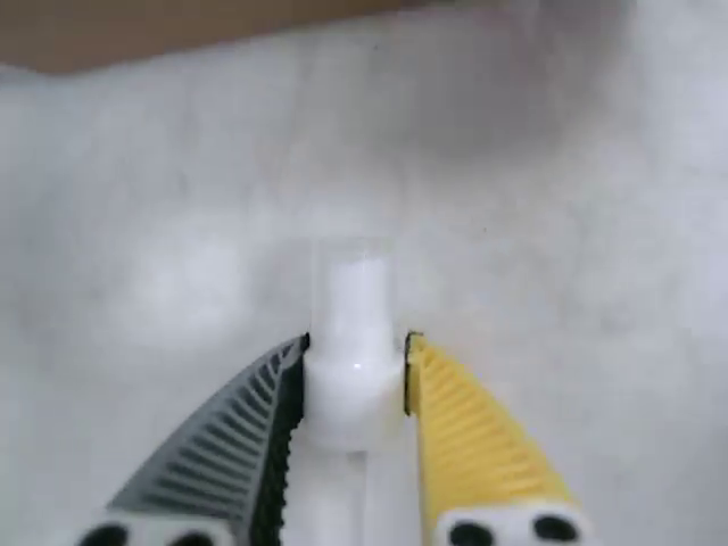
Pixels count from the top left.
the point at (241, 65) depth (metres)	0.14
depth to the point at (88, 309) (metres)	0.15
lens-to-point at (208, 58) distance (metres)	0.14
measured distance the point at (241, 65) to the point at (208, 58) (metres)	0.01
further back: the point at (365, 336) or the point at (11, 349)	point at (11, 349)
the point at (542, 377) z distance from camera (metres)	0.14
